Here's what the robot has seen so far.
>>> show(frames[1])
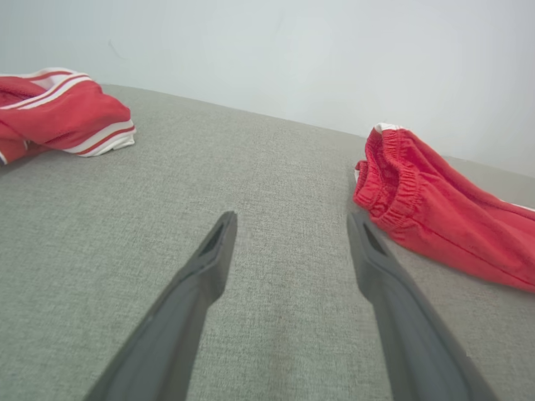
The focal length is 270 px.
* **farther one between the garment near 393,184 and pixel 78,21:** pixel 78,21
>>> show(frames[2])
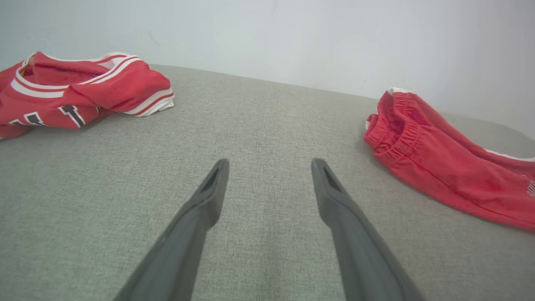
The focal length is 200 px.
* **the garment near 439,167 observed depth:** 213 mm
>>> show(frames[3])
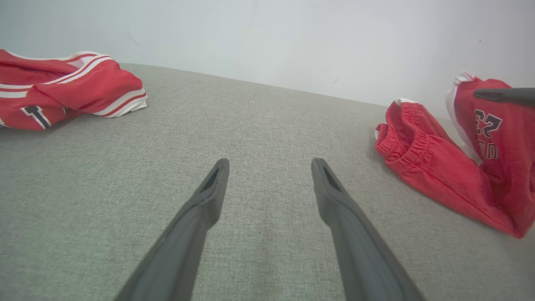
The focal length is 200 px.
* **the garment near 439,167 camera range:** 227 mm
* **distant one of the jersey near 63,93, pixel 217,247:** the jersey near 63,93
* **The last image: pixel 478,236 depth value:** 209 mm
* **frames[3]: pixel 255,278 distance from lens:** 153 mm
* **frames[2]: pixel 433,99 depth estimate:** 638 mm
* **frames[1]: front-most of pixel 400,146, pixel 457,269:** pixel 457,269
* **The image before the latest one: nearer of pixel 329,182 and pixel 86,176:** pixel 329,182
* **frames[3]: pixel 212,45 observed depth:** 559 mm
